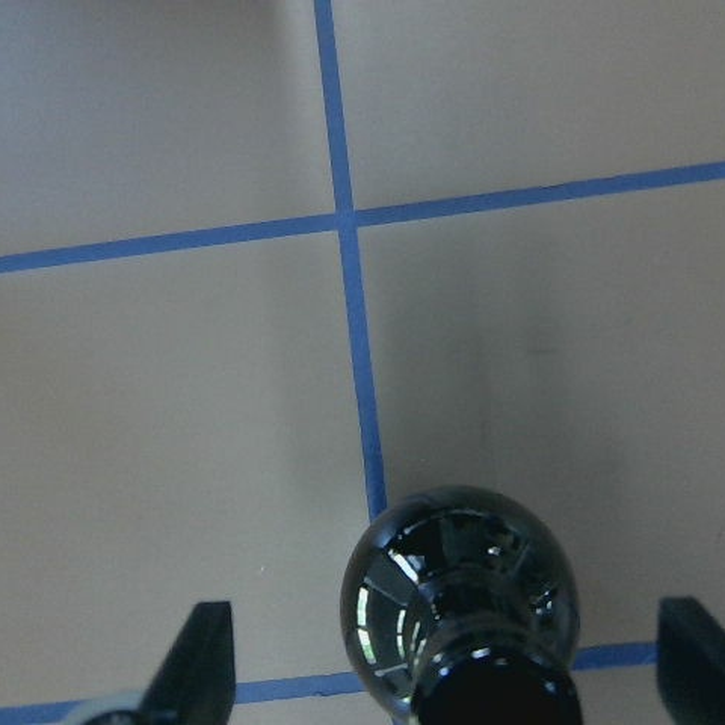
Tell me the horizontal and vertical moves to align the end effector with the bottle near (461,623). Roughly is fine. Answer: Right by 6 mm / down by 5 mm.
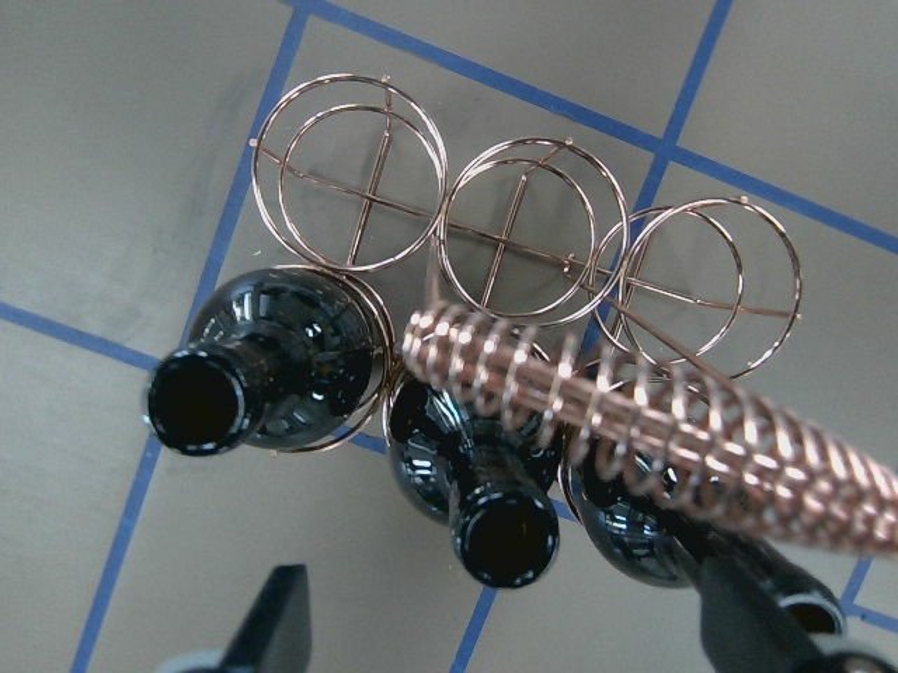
Tell me the horizontal and vertical moves to align the end effector with the bottle near (285,358). Roughly is fine. Answer: Left by 63 mm / up by 49 mm.
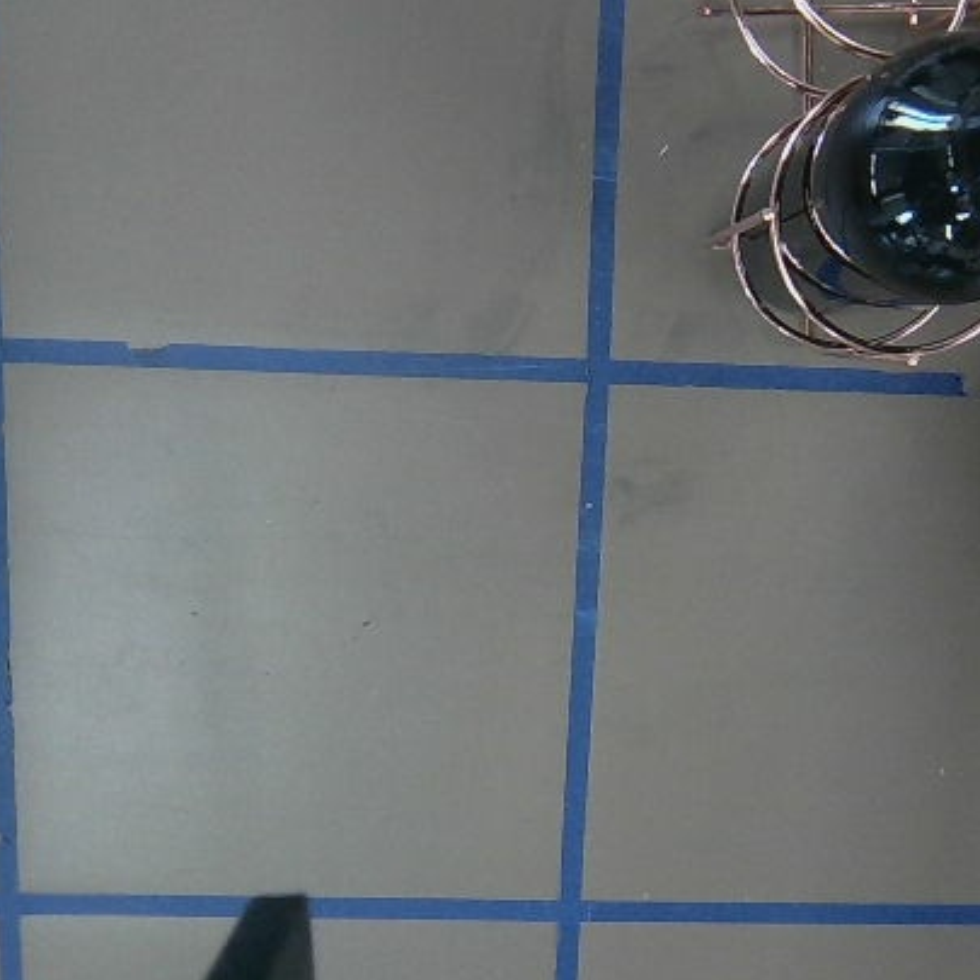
Tell me the horizontal and vertical moves to align the end effector with the bottle near (961,163). Roughly is fine. Answer: Right by 85 mm / up by 130 mm.
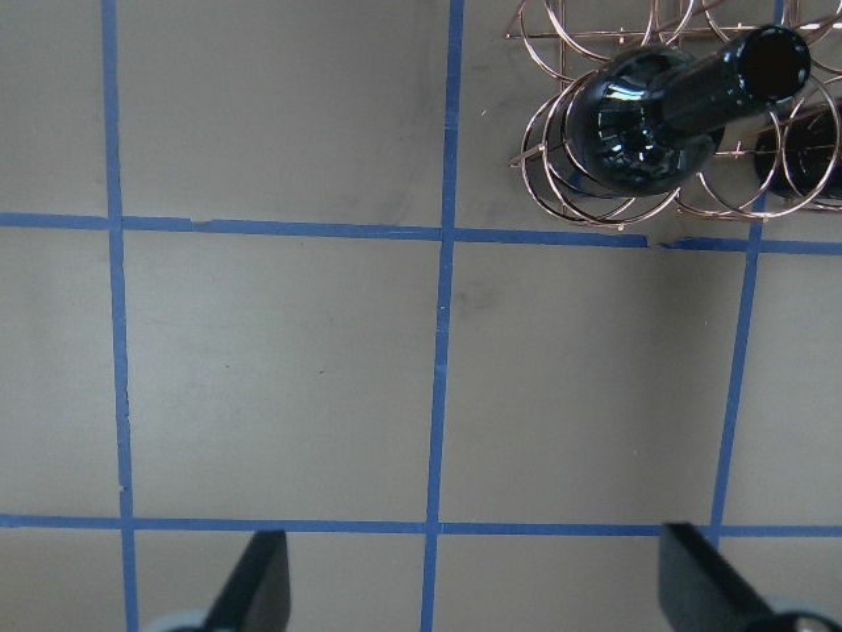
Tell me the horizontal and vertical moves to align the end effector with the bottle near (641,128). Roughly is fine. Answer: Right by 86 mm / up by 133 mm.
